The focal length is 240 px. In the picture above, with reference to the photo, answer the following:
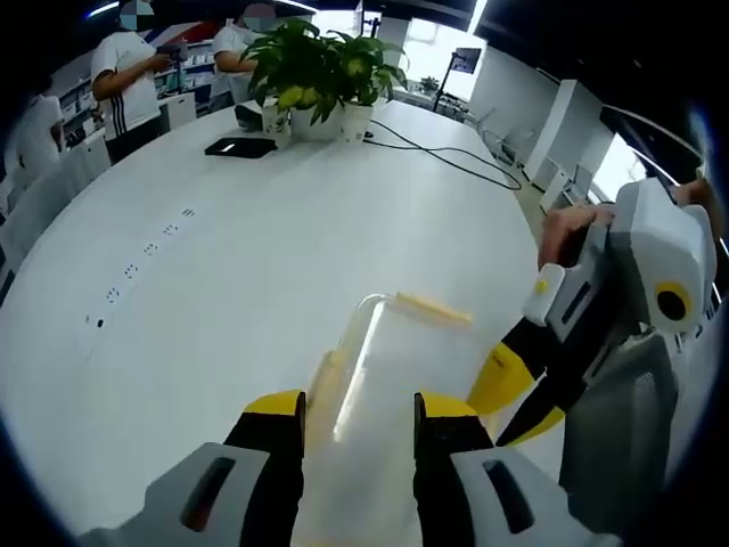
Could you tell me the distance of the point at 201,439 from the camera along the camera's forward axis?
0.437ft

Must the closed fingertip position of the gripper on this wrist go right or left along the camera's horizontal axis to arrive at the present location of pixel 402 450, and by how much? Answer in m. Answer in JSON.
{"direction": "right", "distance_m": 0.038}

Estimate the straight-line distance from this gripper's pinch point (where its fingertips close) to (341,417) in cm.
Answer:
7.9

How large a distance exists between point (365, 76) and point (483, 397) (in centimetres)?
56.4

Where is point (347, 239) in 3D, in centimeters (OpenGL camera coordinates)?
(-1.6, 5.4, -30.2)

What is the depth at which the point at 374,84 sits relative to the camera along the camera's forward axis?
0.41m

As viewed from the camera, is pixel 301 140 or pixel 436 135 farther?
pixel 436 135

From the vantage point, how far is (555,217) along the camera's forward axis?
10.5 centimetres

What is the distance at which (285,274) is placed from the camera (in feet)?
0.83

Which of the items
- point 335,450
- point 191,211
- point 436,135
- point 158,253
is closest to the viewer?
point 335,450

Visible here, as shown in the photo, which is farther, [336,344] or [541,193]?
[541,193]

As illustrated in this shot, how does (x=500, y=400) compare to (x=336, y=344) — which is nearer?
(x=500, y=400)

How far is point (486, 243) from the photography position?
0.37 meters

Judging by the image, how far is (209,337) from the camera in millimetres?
190

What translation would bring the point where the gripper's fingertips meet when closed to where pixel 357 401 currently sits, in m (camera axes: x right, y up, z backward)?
(0.000, -0.050, -0.061)

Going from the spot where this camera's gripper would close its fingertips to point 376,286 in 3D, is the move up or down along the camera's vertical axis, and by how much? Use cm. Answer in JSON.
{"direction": "up", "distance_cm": 4.6}

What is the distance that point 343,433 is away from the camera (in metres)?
0.17

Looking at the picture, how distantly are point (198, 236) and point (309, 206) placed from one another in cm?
16.3

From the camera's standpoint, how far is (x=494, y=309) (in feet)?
0.91

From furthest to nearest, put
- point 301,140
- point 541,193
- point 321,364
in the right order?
1. point 541,193
2. point 301,140
3. point 321,364

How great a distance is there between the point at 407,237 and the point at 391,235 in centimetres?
2.3

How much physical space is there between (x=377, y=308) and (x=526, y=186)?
195.17 inches

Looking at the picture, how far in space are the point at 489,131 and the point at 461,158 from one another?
12.672 ft

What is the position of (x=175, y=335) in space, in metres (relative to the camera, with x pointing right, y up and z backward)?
(-0.181, -0.052, -0.181)

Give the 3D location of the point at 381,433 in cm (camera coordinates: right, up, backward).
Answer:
(1.7, -12.5, -17.1)

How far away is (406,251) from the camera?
31.0 cm

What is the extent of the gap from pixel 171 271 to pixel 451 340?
0.33 metres
